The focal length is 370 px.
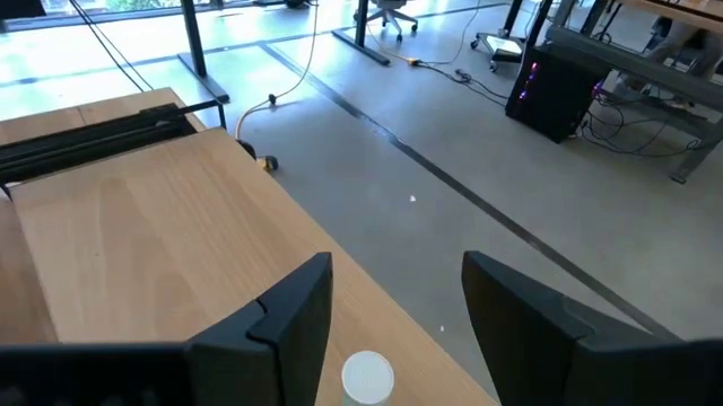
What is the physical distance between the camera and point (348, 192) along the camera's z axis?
186.4 centimetres

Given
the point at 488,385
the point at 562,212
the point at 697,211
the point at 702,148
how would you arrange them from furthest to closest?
the point at 702,148 → the point at 697,211 → the point at 562,212 → the point at 488,385

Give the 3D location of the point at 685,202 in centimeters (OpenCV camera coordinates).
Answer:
(187.0, -0.4, 214.3)

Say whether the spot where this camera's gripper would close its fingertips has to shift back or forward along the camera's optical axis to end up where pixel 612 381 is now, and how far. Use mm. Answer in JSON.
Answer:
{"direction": "back", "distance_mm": 59}

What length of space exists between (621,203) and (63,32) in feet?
13.073

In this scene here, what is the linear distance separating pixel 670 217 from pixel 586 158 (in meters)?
0.568

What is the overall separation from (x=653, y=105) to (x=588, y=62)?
2.503ft

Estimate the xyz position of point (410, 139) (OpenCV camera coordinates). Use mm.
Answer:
(258, -396, 2273)

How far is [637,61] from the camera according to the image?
2.250 meters

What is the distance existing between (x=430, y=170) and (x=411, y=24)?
7.483 ft

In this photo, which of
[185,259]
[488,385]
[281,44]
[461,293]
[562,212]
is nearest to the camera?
[185,259]

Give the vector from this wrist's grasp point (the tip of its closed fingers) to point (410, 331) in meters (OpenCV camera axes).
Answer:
(0.020, 0.075, 0.156)

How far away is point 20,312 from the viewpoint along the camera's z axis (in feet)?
1.263

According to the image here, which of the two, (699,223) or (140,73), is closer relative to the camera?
(699,223)

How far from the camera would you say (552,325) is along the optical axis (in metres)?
0.064

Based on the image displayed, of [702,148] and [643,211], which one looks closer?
[643,211]

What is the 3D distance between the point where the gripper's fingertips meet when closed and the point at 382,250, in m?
1.520

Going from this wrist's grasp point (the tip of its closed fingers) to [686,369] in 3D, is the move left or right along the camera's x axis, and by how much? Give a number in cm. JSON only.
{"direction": "right", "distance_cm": 2.4}

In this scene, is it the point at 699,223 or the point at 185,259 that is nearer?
the point at 185,259

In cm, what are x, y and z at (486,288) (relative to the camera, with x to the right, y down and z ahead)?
(2.8, 2.1, 8.8)

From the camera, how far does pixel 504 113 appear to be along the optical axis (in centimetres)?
268.1

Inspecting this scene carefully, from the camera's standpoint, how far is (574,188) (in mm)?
2100

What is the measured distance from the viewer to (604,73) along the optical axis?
85.43 inches

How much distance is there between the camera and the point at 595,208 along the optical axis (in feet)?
6.572

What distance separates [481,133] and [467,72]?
95.6 centimetres

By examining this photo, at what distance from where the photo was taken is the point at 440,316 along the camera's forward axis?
141.1 centimetres

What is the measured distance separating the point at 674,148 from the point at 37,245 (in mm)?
3388
